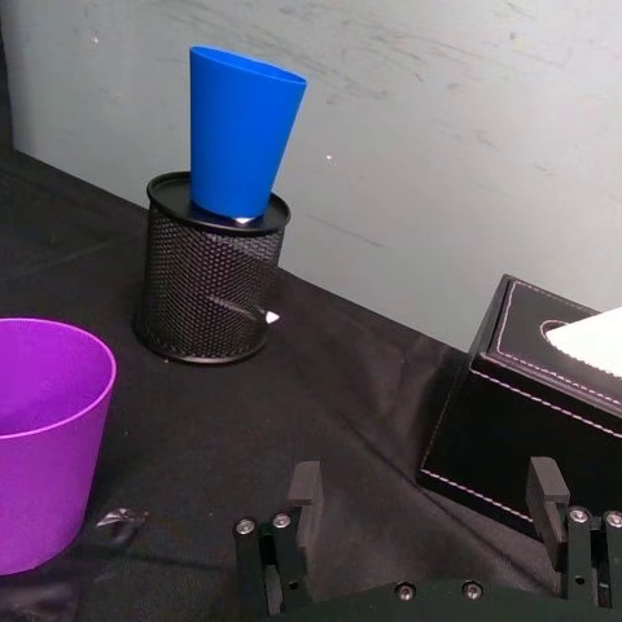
Tell me if the blue cup near (246,100) would slide into a 3 centimetres opening without touching the sides. (yes/no)
=> no
What is the length of the blue cup near (246,100) at its widest or tallest, whichever is longer? (in centimeters) Tell me briefly.
=> I'd guess 9.3 centimetres.
Which one's further back, the blue cup near (246,100) or the purple cup near (44,375)? Tell me briefly.
=> The blue cup is the farther one.
